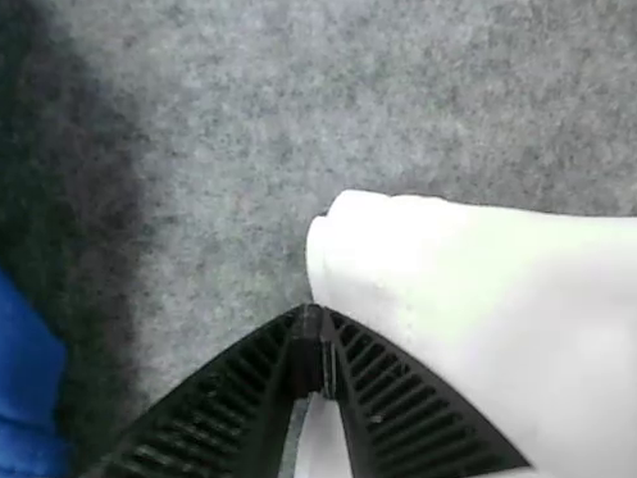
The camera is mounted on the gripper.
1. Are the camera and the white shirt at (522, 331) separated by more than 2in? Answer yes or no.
yes
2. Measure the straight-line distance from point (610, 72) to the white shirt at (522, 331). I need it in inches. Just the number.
2.3
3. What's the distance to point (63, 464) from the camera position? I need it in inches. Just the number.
4.2
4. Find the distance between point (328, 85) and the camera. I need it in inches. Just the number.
4.8
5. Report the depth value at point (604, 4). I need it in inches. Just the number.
4.7
